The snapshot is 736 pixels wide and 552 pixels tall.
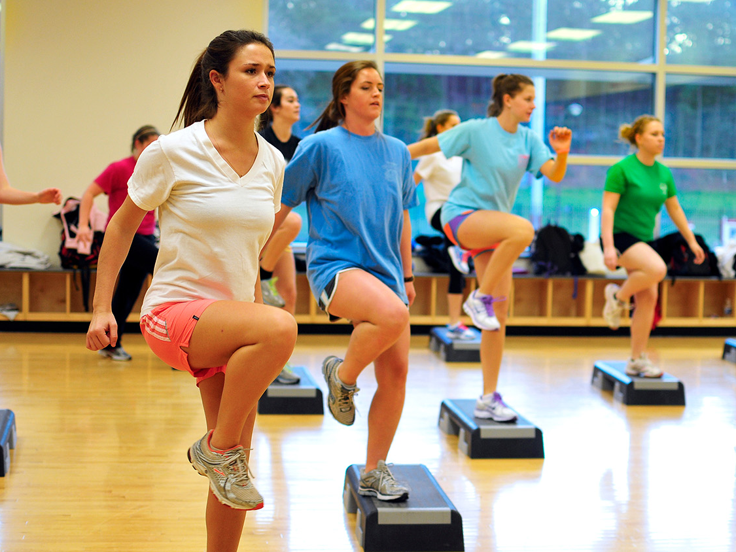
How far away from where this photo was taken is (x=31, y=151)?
7.11m

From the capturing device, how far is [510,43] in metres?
7.72

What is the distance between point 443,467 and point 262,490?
78 cm

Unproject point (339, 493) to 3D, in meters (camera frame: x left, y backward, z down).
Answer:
(0.11, -3.16, 0.82)

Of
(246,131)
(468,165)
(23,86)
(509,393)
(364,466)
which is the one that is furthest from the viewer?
(23,86)

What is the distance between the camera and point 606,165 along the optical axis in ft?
25.6

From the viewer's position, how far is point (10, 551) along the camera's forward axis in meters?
2.54

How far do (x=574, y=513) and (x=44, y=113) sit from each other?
583 cm

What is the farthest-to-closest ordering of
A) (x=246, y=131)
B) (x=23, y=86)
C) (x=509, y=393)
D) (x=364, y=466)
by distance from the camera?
(x=23, y=86), (x=509, y=393), (x=364, y=466), (x=246, y=131)

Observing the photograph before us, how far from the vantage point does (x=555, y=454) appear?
12.2ft

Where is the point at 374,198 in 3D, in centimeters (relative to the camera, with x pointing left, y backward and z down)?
(-2, -275, -26)

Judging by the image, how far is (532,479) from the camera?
3345 mm

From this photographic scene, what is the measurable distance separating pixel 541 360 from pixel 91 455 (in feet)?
11.7

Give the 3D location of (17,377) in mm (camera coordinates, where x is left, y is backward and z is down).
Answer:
(2133, -5182, 621)

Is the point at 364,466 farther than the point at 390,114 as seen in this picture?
No

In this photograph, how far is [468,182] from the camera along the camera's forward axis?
375 centimetres

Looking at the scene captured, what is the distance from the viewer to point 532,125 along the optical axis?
7961 mm

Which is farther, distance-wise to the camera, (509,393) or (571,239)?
(571,239)

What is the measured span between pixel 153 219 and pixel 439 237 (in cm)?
257

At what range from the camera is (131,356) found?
19.6 feet

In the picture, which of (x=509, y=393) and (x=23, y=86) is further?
(x=23, y=86)

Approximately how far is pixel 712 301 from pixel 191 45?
17.1 feet

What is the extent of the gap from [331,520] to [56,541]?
2.86ft
